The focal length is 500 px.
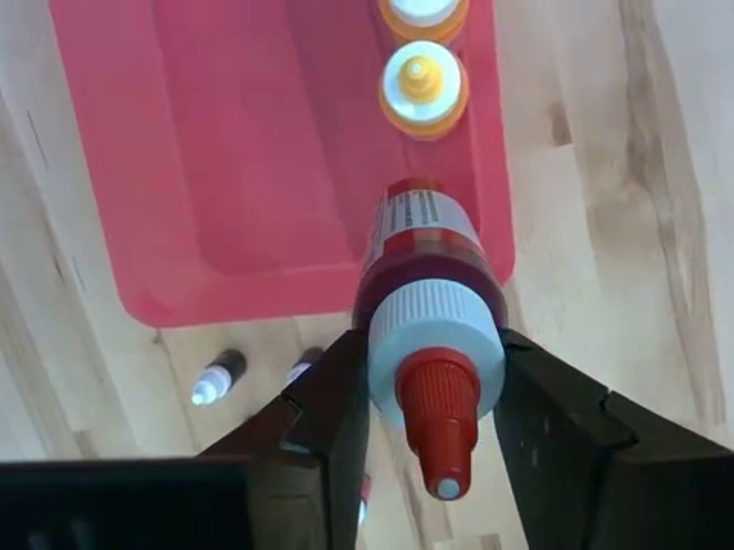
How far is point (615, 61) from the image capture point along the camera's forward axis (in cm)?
24.4

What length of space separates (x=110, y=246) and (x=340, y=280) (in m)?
0.117

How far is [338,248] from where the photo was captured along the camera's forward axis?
0.289 metres

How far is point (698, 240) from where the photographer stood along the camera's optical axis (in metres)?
0.256

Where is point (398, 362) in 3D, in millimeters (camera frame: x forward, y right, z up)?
(94, 6, -17)

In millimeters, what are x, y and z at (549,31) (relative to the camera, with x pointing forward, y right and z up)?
(246, 93, 124)

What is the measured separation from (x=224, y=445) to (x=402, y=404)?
0.036m

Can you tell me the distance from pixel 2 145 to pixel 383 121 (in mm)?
232

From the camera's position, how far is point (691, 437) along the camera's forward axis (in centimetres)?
6.2

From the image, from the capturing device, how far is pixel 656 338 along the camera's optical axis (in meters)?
0.270

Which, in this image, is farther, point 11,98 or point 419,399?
point 11,98

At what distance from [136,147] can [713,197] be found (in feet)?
1.017

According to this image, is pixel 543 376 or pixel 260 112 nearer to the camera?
pixel 543 376

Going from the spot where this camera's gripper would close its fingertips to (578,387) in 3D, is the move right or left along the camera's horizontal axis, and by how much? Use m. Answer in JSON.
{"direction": "right", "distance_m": 0.017}

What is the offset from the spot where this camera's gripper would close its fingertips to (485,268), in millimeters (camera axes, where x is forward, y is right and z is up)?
(1, 10, 20)

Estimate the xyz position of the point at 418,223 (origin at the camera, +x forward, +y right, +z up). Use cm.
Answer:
(12.3, 1.3, 1.3)

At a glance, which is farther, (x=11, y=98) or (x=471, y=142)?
(x=11, y=98)

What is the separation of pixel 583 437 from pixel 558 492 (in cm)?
1.4

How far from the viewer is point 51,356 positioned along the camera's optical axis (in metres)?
0.337

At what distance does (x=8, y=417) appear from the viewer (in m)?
0.353

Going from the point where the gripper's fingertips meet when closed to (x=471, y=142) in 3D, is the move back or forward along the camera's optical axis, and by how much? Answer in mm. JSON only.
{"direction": "forward", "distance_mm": 155}

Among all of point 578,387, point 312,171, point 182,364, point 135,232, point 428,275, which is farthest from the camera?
point 182,364

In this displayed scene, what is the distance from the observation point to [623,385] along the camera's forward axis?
0.279 meters

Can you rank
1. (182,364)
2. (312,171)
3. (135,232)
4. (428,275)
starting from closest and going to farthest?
1. (428,275)
2. (135,232)
3. (312,171)
4. (182,364)

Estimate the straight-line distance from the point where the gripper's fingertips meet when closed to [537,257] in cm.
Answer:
18.3

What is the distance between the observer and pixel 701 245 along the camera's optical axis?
0.840 feet

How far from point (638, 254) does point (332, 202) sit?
17.1 cm
